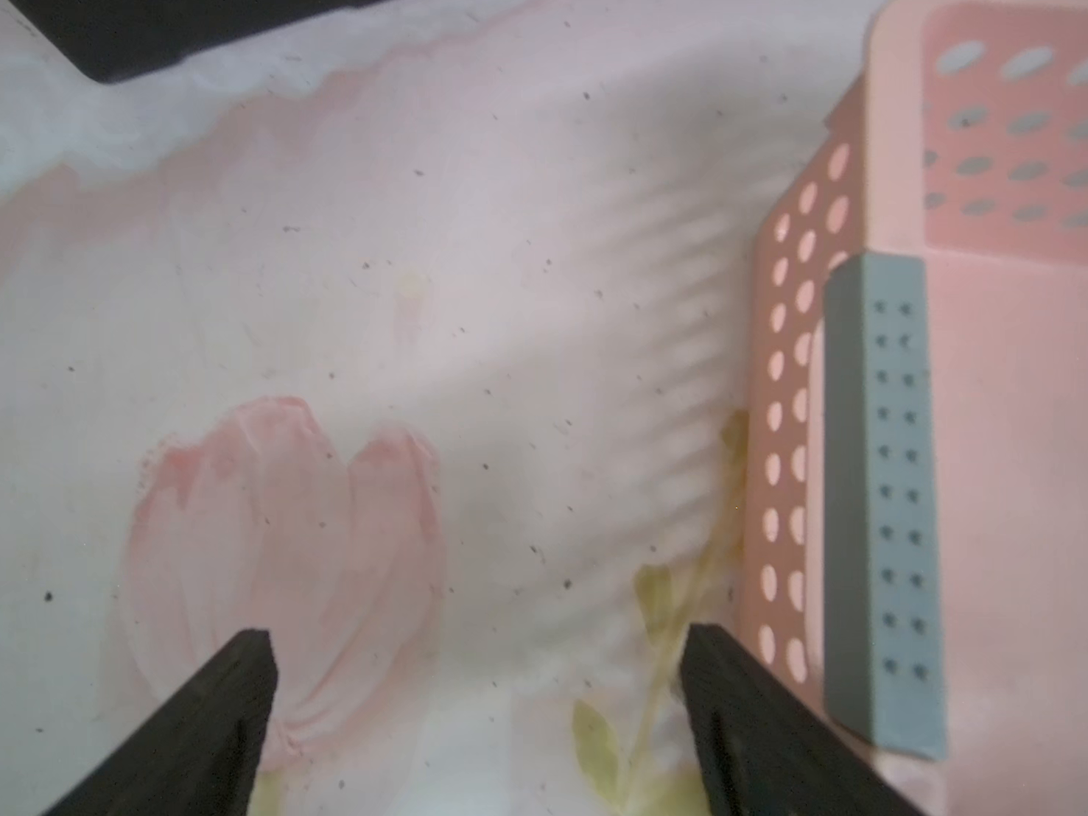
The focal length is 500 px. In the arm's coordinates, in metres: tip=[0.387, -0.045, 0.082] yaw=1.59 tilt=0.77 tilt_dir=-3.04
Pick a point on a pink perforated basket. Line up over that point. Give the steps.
Pink perforated basket: at (1005, 157)
Spot straight below the gripper: (495, 607)
Error right in the picture: about 0.150 m
Error up in the picture: about 0.117 m
Picture right, in the arm's axes = (cos(yaw), sin(yaw)) = (cos(1.59), sin(1.59)) = (-0.019, 1.000)
Picture up, in the arm's axes = (-sin(yaw), cos(yaw)) = (-1.000, -0.019)
Move = error right * picture right + error up * picture up = 0.150 * (-0.019, 1.000) + 0.117 * (-1.000, -0.019) = (-0.120, 0.148) m
New position = tip + move = (0.387, -0.045) + (-0.120, 0.148) = (0.267, 0.103) m
Distance to move = sqrt((-0.120)^2 + 0.148^2) = 0.191 m
Lined up to begin with (within 0.02 m)? 0.191 >= 0.02, so no
